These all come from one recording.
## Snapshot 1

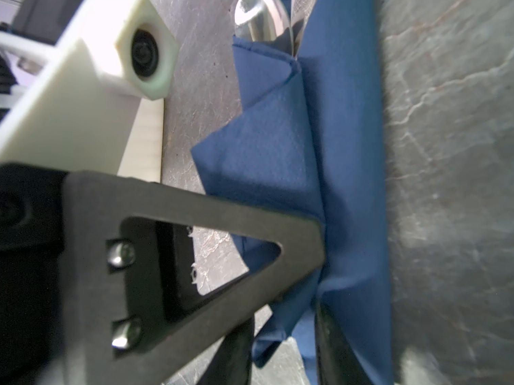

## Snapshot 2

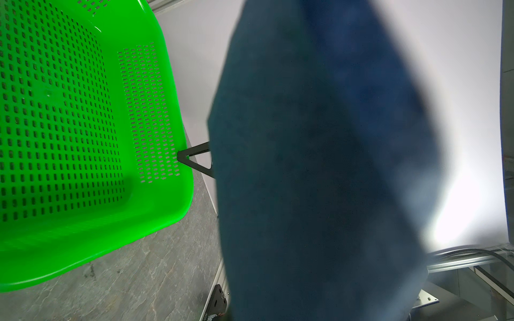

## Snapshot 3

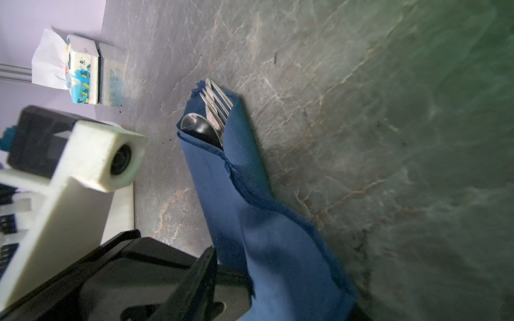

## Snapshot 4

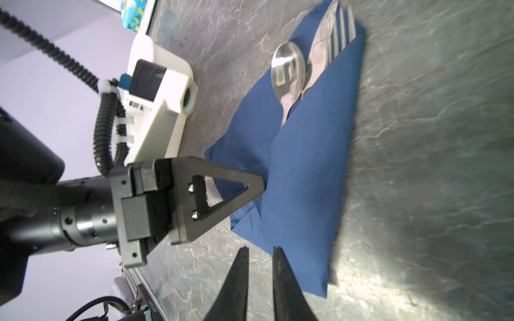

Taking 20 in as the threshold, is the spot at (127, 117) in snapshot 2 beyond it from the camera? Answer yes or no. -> no
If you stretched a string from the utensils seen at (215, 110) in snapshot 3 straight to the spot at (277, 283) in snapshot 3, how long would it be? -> 4 in
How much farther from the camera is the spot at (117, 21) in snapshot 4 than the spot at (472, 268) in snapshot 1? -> 20 in
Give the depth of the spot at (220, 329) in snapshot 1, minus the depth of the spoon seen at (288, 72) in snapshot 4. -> -3 in
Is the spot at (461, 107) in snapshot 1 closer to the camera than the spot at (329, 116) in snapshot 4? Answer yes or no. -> yes
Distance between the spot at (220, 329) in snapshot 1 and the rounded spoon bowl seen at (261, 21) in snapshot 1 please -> 5 in
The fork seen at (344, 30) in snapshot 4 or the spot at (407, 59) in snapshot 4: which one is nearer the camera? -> the spot at (407, 59) in snapshot 4
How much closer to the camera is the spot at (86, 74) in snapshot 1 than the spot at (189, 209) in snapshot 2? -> 14 in
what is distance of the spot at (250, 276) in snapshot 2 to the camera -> 3 in
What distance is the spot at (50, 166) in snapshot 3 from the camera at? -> 3 in
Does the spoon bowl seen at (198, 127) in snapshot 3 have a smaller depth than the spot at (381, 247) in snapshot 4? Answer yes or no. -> no
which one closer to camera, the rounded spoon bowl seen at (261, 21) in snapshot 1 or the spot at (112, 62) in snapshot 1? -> the spot at (112, 62) in snapshot 1
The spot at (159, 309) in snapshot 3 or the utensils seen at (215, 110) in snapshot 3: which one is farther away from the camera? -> the utensils seen at (215, 110) in snapshot 3
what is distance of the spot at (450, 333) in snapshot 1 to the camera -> 3 in
